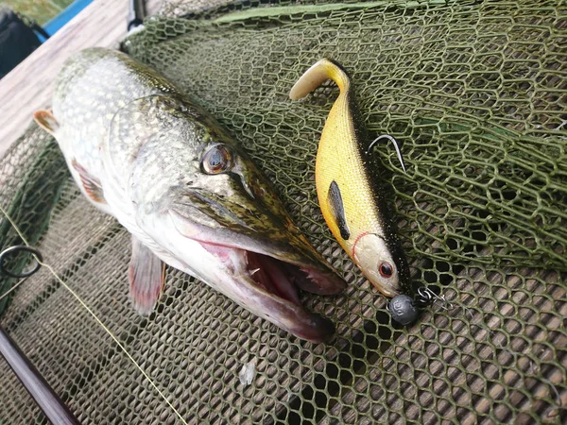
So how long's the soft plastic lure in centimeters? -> 16.8
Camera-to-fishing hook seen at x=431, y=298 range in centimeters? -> 36.8
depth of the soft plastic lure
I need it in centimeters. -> 37.6
